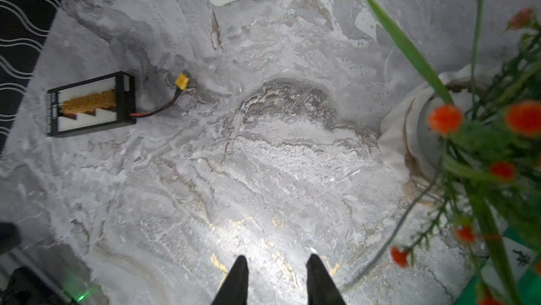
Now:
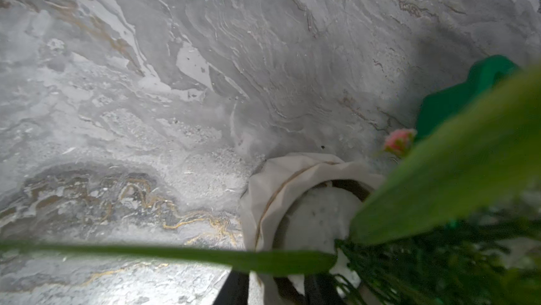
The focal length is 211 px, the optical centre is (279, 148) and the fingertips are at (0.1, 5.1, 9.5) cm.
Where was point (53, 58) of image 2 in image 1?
[288, 19]
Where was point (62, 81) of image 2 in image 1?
[290, 31]
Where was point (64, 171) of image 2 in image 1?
[281, 81]
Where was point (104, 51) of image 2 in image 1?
[314, 15]
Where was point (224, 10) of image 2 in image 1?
out of view
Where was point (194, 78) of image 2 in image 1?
[364, 32]
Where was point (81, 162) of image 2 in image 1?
[289, 78]
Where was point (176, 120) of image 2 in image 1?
[346, 59]
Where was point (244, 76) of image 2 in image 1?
[403, 31]
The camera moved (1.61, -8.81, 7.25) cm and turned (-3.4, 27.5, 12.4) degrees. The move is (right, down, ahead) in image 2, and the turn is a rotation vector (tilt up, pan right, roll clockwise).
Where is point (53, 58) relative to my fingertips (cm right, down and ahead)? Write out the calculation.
Match in image 1: (288, 19)
Lens distortion: small
Corrected for the turn = (288, 19) rotated by (3.4, -27.5, -12.4) degrees = (142, -6)
Parallax in x = 142 − 53 = 89 px
Pixels from centre = 142 − 279 = -137 px
Depth = (focal length × move right − pixels from centre × move ahead) / parallax = (211 × 1.61 − (-137) × 7.25) / 89 = (339.71 − (-993.25)) / 89 = 1332.96 / 89 = 15.0 cm
Right of the camera ≈ -16.1 cm
Down from the camera ≈ -5.9 cm
Offset = (right, down, depth) − fingertips = (-16.1, -5.9, 15.0) − (0.1, 5.1, 9.5) = (-16.2, -11.0, 5.5) cm
Between the fingers? no
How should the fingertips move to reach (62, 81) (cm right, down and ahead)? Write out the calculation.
Match in image 1: (290, 31)
Lens distortion: small
Corrected for the turn = (290, 31) rotated by (3.4, -27.5, -12.4) degrees = (148, 9)
Parallax in x = 148 − 62 = 86 px
Pixels from centre = 148 − 279 = -131 px
Depth = (focal length × move right − pixels from centre × move ahead) / parallax = (211 × 1.61 − (-131) × 7.25) / 86 = (339.71 − (-949.75)) / 86 = 1289.46 / 86 = 15.0 cm
Right of the camera ≈ -15.5 cm
Down from the camera ≈ -4.5 cm
Offset = (right, down, depth) − fingertips = (-15.5, -4.5, 15.0) − (0.1, 5.1, 9.5) = (-15.6, -9.6, 5.5) cm
Between the fingers? no
